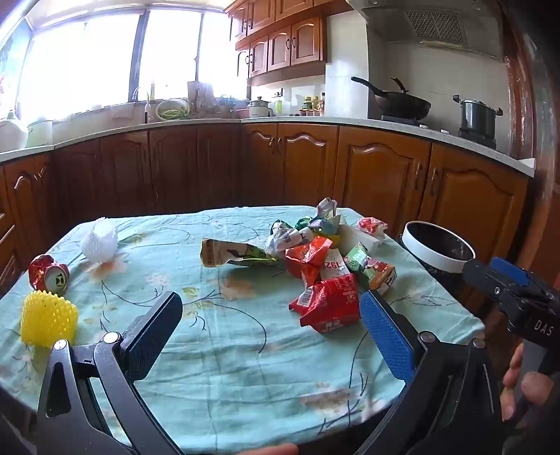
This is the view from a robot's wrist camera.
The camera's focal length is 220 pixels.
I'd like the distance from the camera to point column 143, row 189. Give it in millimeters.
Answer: approx. 1288 millimeters
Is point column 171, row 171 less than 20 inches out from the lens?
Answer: no
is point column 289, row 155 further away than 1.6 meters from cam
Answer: no
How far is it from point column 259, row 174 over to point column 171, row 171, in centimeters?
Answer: approx. 63.4 centimeters
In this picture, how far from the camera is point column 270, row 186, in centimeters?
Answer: approx. 144.9 centimeters
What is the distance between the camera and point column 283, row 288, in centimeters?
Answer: approx. 29.7 centimeters
